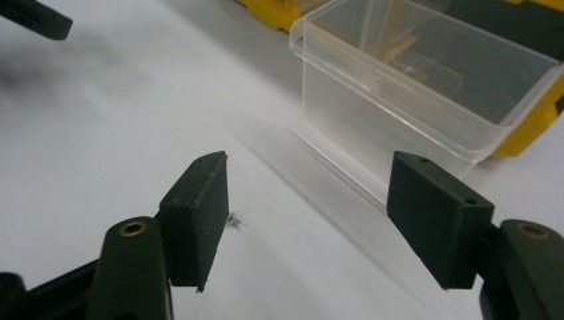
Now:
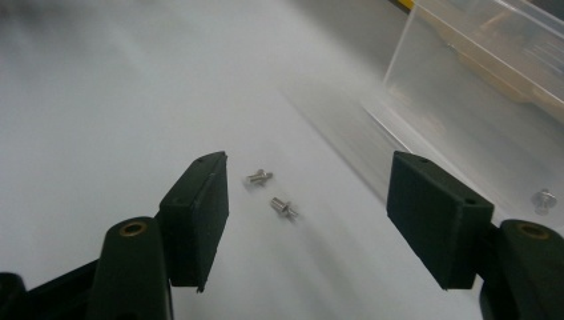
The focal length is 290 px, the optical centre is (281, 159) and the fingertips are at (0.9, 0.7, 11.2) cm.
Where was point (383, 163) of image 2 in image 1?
[317, 178]
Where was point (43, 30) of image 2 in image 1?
[23, 92]
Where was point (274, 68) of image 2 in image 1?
[219, 108]
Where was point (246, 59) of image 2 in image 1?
[196, 102]
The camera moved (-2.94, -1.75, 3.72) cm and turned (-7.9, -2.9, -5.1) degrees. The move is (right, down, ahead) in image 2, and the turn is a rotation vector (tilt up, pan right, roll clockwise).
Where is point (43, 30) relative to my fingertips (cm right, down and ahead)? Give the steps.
Match in image 1: (23, 92)
Lens distortion: small
With the camera's turn undone = (23, 92) rotated by (7.9, 2.9, 5.1) degrees = (46, 30)
Disparity in x = 46 - 43 = 3 px, too small to triangulate
Depth ≈ 23.1 cm
Right of the camera ≈ -19.1 cm
Down from the camera ≈ -10.4 cm
Offset = (right, down, depth) - fingertips = (-19.1, -10.4, 23.1) - (0.9, 0.7, 11.2) = (-20.0, -11.1, 11.9) cm
Between the fingers? no
